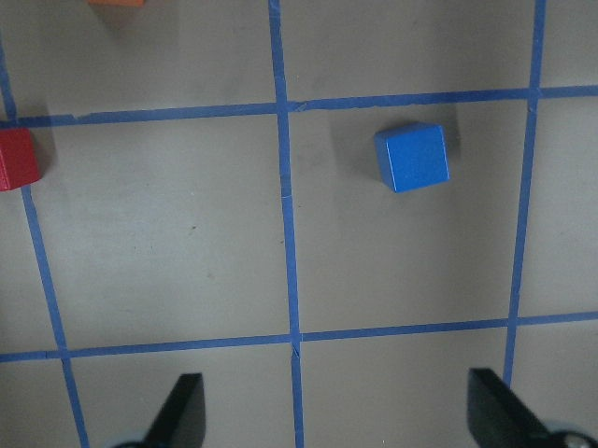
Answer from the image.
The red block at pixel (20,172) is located 35cm from the end effector's fingertips.
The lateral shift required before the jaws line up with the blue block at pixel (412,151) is 8cm right.
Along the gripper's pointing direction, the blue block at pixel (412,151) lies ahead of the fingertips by 22cm.
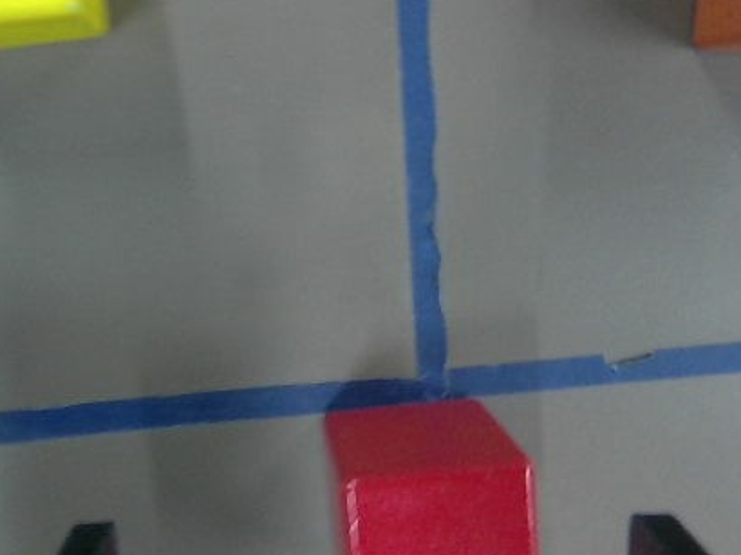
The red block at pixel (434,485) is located 5cm from the end effector's fingertips.
